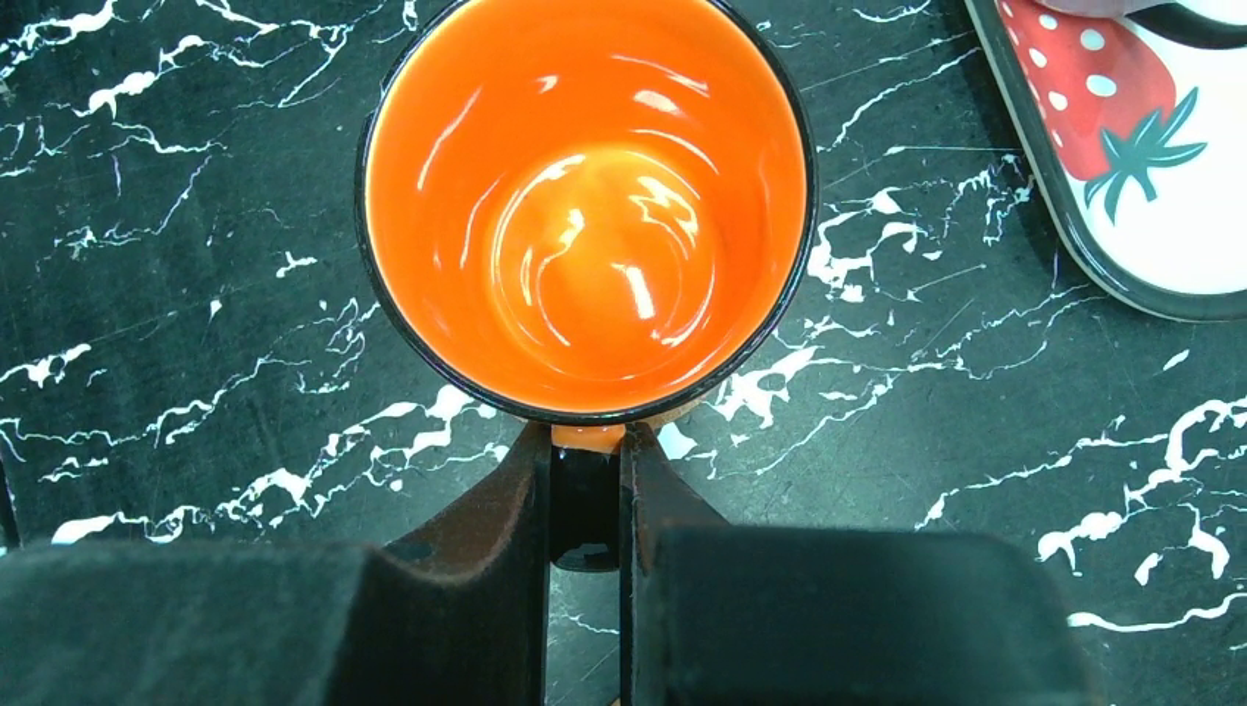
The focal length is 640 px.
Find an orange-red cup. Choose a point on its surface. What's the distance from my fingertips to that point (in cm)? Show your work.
Where the fingertips would meet: at (591, 435), depth ~ 14.9 cm
Orange-red cup: at (586, 206), depth ~ 14.9 cm
Ahead = object depth - fingertip depth = 14.9 - 14.9 = 0.0 cm
Right of the fingertips ~ -0.1 cm
Down from the fingertips ~ -5.3 cm
Straight-line distance = sqrt(ahead**2 + right**2 + down**2) = sqrt(0.0**2 + (-0.1)**2 + (-5.3)**2) = 5.3 cm
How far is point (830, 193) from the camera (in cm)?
22.4
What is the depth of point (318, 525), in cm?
22.9
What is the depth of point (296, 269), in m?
0.237
